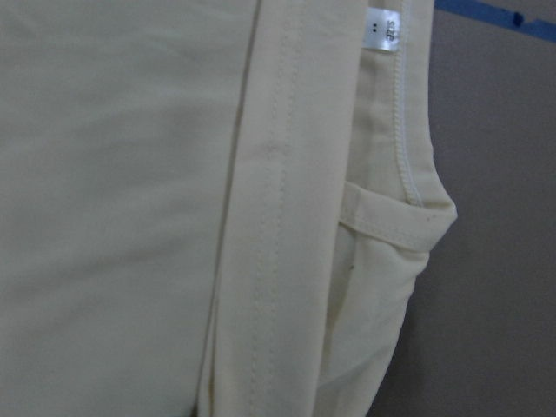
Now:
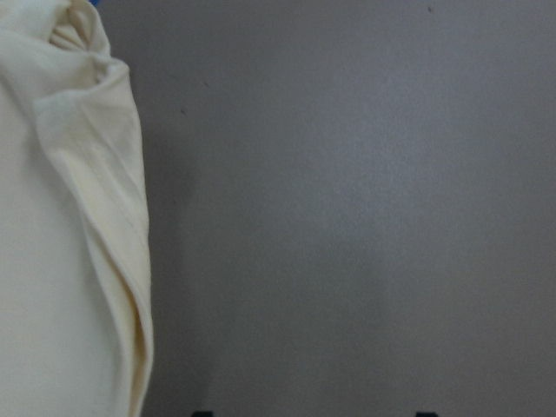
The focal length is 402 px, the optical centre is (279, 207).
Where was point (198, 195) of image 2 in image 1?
out of view
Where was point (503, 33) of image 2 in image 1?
out of view
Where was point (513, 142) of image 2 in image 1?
out of view
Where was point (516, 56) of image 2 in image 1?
out of view
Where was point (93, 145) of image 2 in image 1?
out of view
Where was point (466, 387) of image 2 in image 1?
out of view
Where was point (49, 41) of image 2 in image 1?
out of view
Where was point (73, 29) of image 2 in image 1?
out of view
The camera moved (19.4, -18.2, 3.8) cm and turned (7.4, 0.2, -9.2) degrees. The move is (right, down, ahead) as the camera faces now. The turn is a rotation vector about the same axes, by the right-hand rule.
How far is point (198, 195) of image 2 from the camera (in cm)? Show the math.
Match in image 1: out of view, so can't triangulate
Estimated depth ≈ 20.8 cm
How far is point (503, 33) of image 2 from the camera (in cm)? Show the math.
Match in image 1: out of view, so can't triangulate
Estimated depth ≈ 27.0 cm
